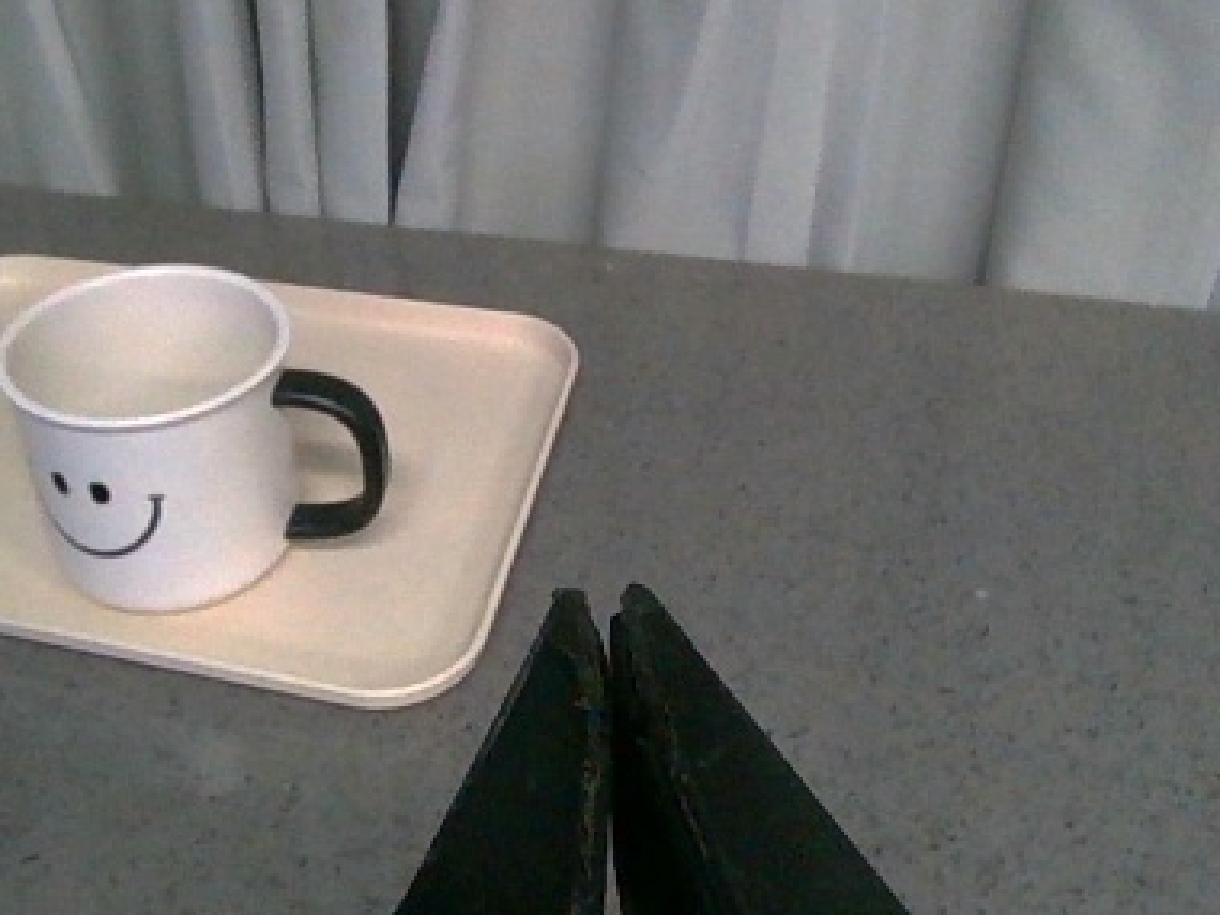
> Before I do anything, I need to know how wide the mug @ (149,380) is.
Around 0.099m across.
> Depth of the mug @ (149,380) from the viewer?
The camera is 0.459m from the mug @ (149,380).
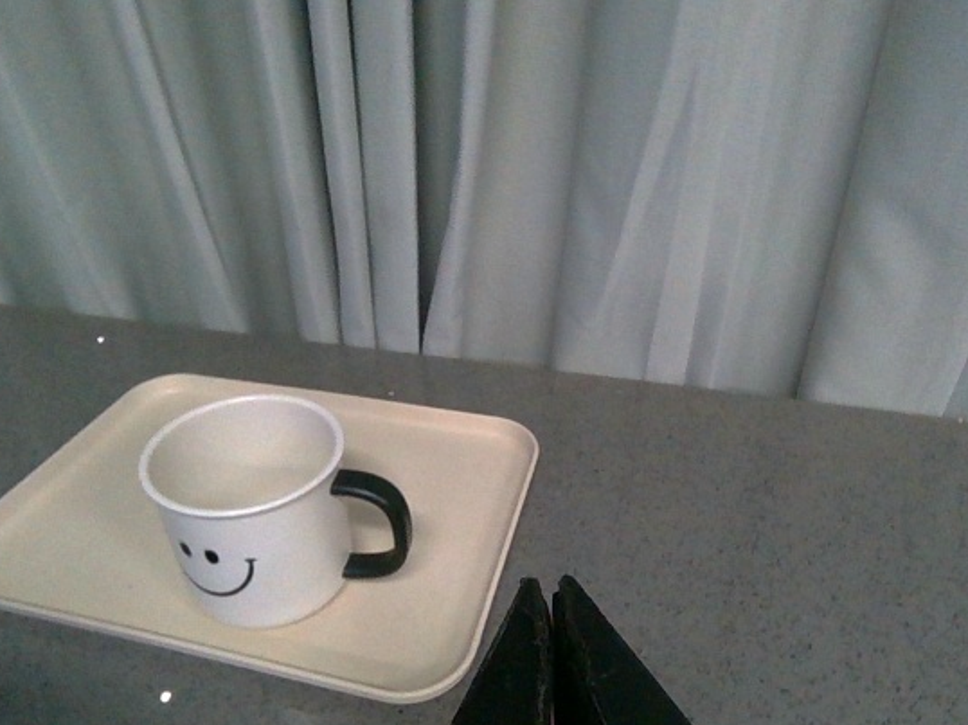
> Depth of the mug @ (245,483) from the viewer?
The camera is 0.384m from the mug @ (245,483).
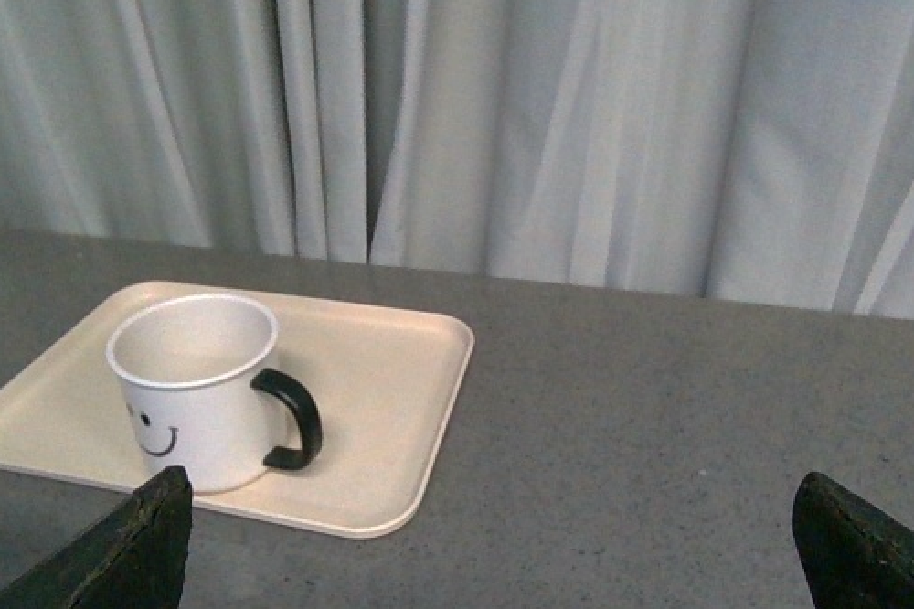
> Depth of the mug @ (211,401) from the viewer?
The camera is 0.383m from the mug @ (211,401).
